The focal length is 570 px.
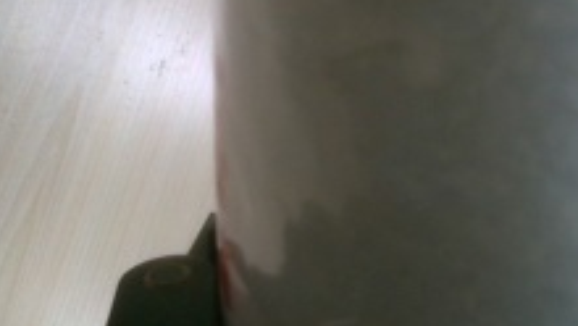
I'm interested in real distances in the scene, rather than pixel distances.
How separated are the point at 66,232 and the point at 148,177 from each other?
8.2 cm

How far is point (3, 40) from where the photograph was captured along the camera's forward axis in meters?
0.221

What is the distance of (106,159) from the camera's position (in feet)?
1.073

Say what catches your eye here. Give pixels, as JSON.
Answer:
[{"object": "bag", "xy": [466, 153]}]

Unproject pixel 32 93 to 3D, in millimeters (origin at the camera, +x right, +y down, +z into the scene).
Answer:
(-103, -29, 247)

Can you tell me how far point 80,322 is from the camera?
14.30 inches

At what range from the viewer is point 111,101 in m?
0.312

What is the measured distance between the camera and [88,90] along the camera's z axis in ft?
0.939

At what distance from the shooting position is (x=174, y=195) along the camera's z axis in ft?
1.439

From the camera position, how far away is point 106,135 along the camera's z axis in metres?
0.318

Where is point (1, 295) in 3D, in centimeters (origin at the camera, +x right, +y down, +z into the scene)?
(-12.6, 5.9, 27.5)

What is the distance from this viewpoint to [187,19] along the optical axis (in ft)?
1.198
